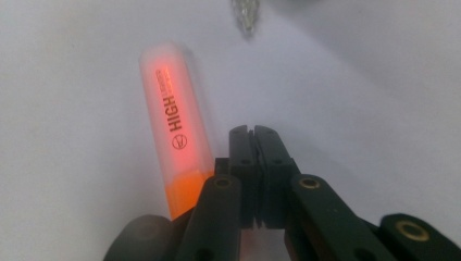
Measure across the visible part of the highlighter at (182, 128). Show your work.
Actual size ~ 2.5 cm
Edges: (154, 135), (202, 124)
Apparent size = sqrt((202 - 154)**2 + (135 - 124)**2) = 49 px
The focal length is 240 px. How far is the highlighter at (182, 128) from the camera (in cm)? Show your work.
Depth = focal length * actual size / apparent size = 240 * 2.5 / 49 = 12.2 cm
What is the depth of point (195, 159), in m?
0.107
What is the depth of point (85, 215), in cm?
11.7
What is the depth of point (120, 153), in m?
0.127
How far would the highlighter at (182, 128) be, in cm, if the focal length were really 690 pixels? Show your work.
Depth = focal length * actual size / apparent size = 690 * 2.5 / 49 = 35.2 cm
